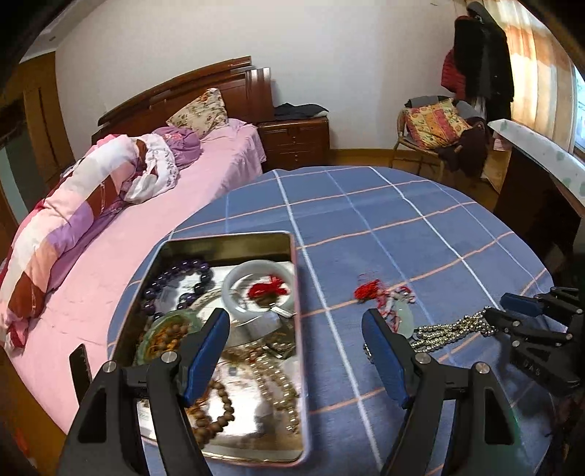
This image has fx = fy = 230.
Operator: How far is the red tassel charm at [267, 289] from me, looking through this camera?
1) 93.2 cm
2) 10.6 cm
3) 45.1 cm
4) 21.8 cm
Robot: 4
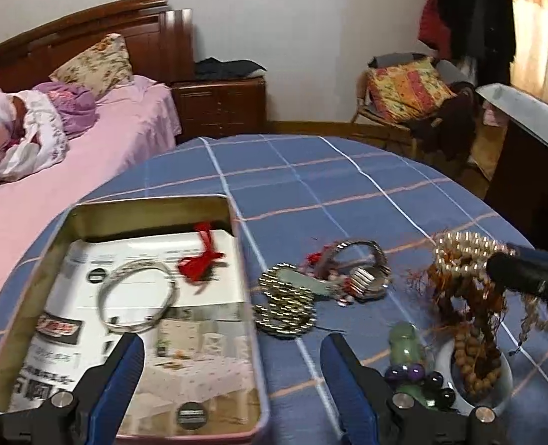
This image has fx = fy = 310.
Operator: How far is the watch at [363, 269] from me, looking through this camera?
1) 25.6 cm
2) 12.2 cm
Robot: 1
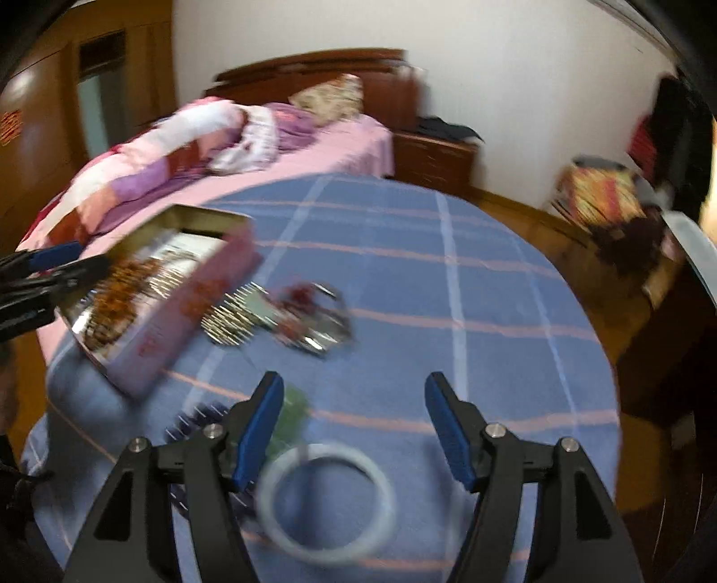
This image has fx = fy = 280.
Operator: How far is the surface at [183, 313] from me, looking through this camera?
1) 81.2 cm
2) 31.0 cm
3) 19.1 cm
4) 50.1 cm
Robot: 3
